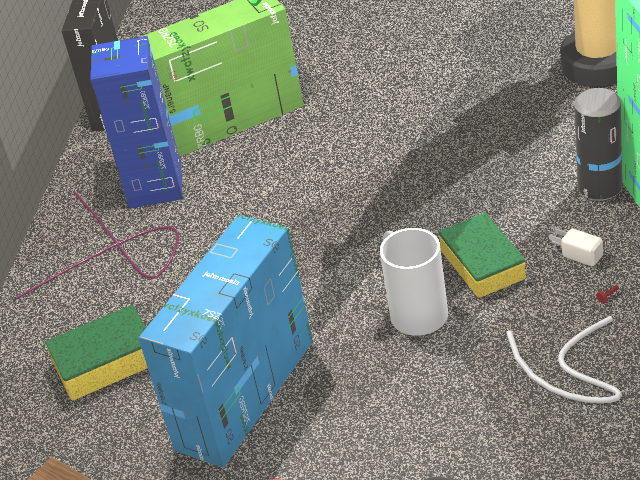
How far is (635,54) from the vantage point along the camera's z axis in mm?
1670

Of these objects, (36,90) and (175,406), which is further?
(36,90)

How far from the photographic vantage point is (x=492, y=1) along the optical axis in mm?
2176

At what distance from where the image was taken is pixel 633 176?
5.892ft

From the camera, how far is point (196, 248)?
1868 millimetres

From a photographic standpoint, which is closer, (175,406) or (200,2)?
(175,406)

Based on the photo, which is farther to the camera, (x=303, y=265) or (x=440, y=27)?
(x=440, y=27)

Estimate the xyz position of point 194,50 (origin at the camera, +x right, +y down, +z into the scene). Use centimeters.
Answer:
(-15.8, -23.9, 192.6)

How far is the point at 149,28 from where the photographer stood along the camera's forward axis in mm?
2254

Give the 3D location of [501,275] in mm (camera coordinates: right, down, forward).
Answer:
(205, 40, 1723)

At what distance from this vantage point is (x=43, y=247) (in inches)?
75.29

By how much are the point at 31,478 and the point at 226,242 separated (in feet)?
1.03

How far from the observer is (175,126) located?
1.98 meters

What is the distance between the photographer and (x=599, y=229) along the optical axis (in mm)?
1789

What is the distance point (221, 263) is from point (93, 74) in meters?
0.37

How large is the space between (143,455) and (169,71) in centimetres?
53.4

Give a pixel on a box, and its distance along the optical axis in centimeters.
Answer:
(228, 339), 154.5 centimeters

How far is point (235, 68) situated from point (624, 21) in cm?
53.3
